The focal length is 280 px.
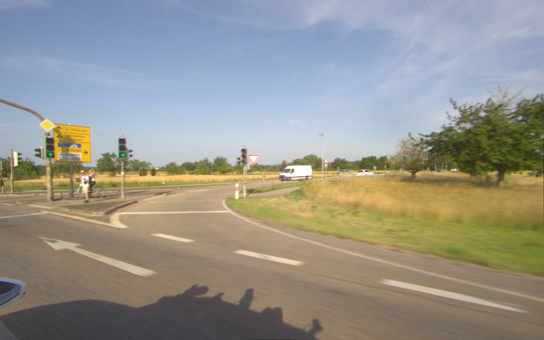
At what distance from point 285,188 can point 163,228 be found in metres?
22.0

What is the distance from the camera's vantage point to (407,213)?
37.2 feet

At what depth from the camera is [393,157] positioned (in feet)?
111

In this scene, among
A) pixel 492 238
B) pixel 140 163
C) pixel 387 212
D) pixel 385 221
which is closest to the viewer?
pixel 492 238

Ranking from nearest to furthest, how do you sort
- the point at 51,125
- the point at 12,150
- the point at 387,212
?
the point at 387,212 < the point at 51,125 < the point at 12,150

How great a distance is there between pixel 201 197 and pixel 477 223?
16634 mm

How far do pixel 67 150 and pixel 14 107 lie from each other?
3287 mm

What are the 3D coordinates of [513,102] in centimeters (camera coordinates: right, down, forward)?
(1808, -527, 2088)

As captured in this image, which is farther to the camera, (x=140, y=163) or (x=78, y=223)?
(x=140, y=163)

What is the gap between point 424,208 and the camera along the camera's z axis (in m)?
11.2

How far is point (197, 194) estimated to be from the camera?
22884 mm

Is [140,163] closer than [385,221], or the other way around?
[385,221]

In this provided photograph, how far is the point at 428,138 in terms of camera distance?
2291cm

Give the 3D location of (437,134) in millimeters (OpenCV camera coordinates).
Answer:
(13503, -3190, 22712)

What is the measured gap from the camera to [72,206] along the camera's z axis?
1312 cm

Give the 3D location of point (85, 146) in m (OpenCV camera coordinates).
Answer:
(-12.03, -1.77, 17.95)

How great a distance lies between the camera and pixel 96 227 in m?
8.49

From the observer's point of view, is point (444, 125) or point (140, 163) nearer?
point (444, 125)

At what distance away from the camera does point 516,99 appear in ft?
67.9

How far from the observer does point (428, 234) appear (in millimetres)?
8444

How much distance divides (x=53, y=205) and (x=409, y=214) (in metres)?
17.2

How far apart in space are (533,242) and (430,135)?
17.3 metres

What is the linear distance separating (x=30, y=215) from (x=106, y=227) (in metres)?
5.41
